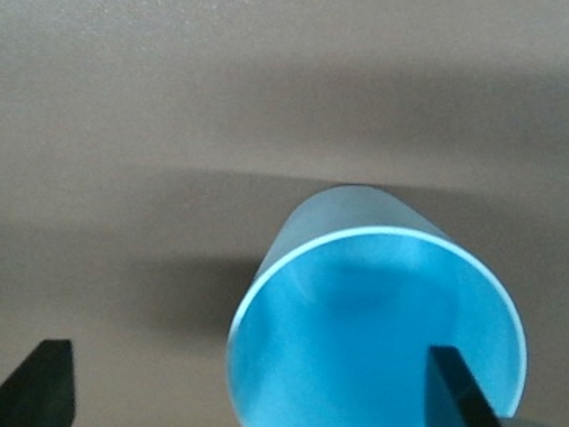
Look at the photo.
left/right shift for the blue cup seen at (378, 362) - right: 42mm
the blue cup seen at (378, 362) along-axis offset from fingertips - 47mm
